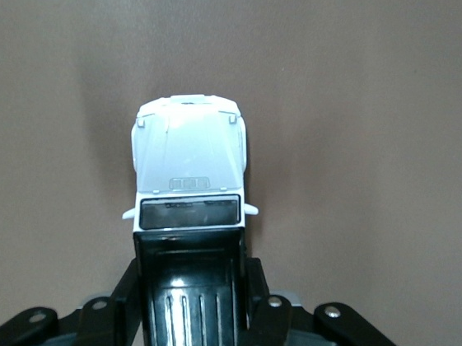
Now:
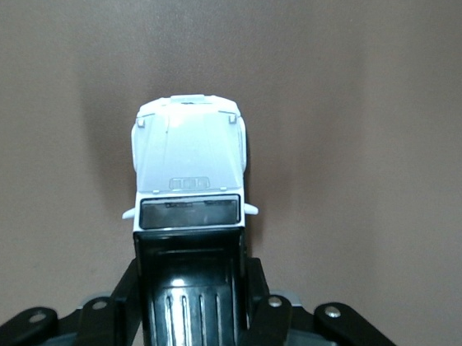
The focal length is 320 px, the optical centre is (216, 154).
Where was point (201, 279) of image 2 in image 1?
moved
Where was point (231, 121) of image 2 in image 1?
moved
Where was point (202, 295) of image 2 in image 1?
moved
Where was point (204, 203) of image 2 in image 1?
moved
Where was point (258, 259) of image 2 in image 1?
on the gripper
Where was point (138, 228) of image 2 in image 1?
moved
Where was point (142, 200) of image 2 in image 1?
moved
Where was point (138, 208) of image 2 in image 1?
moved
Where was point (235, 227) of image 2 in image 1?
moved
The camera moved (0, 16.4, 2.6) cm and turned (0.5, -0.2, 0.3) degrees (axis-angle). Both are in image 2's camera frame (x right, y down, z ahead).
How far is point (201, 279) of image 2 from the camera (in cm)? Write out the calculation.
In image 1: it moved, so can't triangulate
Depth: about 12.4 cm
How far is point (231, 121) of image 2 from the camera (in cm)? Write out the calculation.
In image 1: it moved, so can't triangulate
Depth: about 13.6 cm
